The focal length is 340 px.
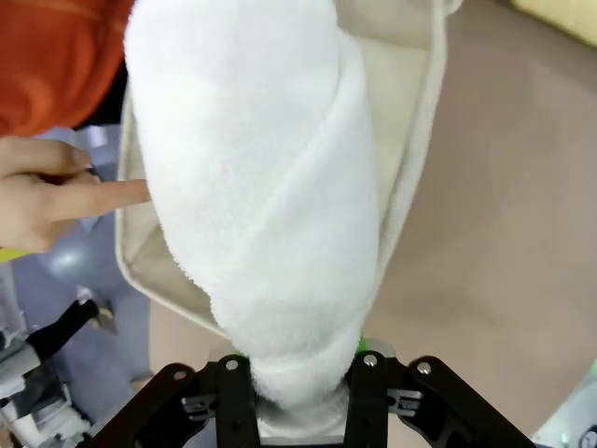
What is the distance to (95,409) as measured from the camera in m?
2.231

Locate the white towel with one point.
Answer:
(270, 188)

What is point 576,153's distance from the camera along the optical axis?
24.1 centimetres

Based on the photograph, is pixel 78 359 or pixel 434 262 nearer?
pixel 434 262

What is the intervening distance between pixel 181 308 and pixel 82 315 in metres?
1.893

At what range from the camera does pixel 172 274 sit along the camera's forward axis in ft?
0.991

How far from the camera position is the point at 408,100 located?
287mm

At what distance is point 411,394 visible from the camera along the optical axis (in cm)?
10.0

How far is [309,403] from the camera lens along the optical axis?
109 millimetres

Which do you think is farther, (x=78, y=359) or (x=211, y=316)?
(x=78, y=359)

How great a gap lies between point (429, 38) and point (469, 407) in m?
0.264

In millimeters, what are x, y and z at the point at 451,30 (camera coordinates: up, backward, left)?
(187, -256, -145)

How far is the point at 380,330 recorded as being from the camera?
359mm

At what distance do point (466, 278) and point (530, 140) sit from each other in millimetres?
151

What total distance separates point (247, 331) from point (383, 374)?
47 mm

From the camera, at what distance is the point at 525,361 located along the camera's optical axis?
12.04 inches

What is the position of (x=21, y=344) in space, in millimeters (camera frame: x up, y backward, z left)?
(-595, -1251, 1420)
